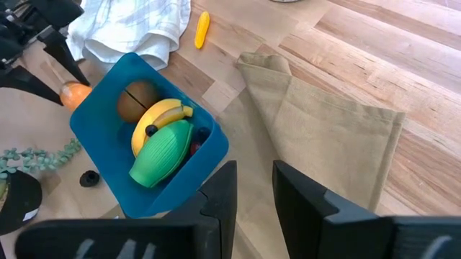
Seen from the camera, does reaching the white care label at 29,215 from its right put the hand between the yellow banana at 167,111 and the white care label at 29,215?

yes

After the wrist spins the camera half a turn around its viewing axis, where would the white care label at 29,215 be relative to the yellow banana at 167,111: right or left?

right

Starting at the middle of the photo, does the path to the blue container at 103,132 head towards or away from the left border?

towards

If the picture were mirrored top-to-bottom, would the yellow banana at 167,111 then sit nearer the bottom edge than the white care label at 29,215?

yes

